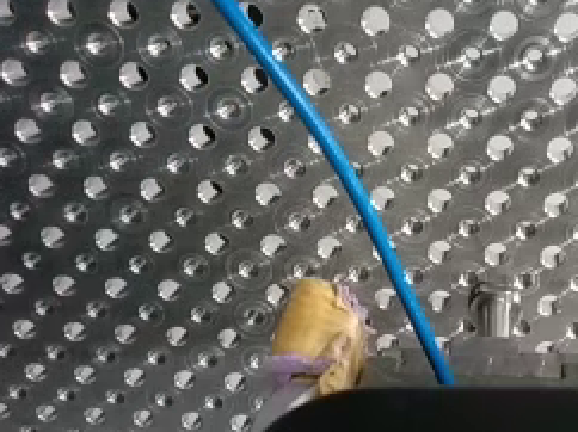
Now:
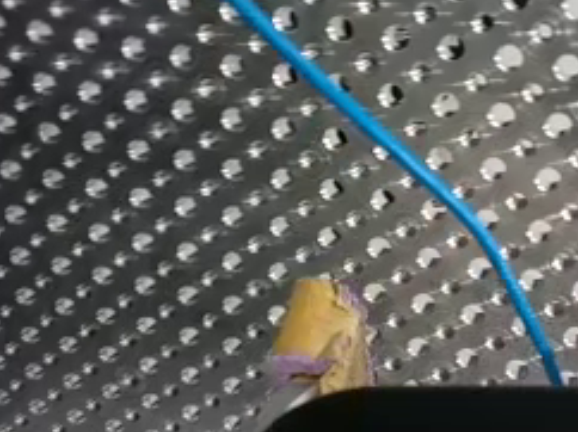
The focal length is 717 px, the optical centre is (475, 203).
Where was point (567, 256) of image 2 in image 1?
[415, 109]
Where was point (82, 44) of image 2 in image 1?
out of view
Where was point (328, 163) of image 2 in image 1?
[121, 45]
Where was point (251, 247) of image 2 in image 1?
[58, 163]
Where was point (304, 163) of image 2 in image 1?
[94, 50]
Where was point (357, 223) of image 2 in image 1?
[172, 112]
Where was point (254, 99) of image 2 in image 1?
out of view
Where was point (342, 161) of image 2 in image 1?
[137, 39]
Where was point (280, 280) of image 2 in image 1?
[100, 197]
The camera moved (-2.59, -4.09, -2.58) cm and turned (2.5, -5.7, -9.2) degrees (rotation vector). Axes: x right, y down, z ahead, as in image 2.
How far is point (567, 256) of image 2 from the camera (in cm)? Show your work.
Same point in image 1: (415, 109)
Lens distortion: small
Without the rotation = (415, 109) rotated by (-2.5, 5.7, 9.2) degrees = (499, 138)
Disparity in y = 138 - 256 = -118 px
Pixels from centre = 138 - 203 = -65 px
Depth = (focal length * move down - pixels from centre * move ahead) / disparity = (717 * (-4.09) - (-65) * (-2.58)) / (-118) = (-2932.53 - 167.7) / (-118) = -3100.23 / (-118) = 26.3 cm
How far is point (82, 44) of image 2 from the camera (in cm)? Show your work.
Same point in image 1: out of view, so can't triangulate
Depth: about 27.2 cm
